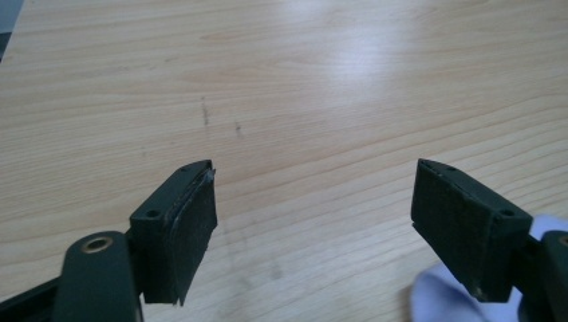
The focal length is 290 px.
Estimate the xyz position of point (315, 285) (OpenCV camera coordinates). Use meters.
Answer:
(0.016, 0.063, 0.147)

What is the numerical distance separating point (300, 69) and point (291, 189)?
0.118m

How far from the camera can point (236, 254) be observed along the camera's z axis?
0.154m

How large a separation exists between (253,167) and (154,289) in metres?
0.121

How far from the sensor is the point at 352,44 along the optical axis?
0.272 metres

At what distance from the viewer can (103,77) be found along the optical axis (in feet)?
0.759

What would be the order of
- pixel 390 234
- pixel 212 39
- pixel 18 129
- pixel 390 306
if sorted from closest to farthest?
pixel 390 306 → pixel 390 234 → pixel 18 129 → pixel 212 39

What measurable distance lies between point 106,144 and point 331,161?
0.150 meters

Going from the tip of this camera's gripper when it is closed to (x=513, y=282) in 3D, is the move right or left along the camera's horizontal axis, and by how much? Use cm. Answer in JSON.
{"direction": "right", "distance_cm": 4.6}

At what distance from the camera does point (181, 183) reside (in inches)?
3.25

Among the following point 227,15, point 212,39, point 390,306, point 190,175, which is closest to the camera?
point 190,175

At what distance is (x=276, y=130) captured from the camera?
20.6cm

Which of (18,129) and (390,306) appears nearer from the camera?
(390,306)

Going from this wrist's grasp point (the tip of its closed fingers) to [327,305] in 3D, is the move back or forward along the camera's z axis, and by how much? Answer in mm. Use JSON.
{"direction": "forward", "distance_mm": 28}

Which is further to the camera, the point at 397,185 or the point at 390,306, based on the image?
the point at 397,185

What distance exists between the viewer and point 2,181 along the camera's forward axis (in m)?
0.173

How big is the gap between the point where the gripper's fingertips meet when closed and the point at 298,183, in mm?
68

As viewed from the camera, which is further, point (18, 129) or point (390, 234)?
point (18, 129)

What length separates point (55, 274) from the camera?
0.474 ft

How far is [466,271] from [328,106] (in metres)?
0.163

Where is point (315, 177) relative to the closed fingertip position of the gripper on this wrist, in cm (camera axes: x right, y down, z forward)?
(1.0, 0.3, 7.1)

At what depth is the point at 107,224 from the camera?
16.0 cm

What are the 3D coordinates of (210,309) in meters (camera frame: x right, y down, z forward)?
(-0.035, 0.071, 0.139)

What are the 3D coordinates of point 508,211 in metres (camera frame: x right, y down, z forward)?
(0.053, 0.012, 0.068)

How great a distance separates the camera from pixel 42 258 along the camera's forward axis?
14.9 centimetres
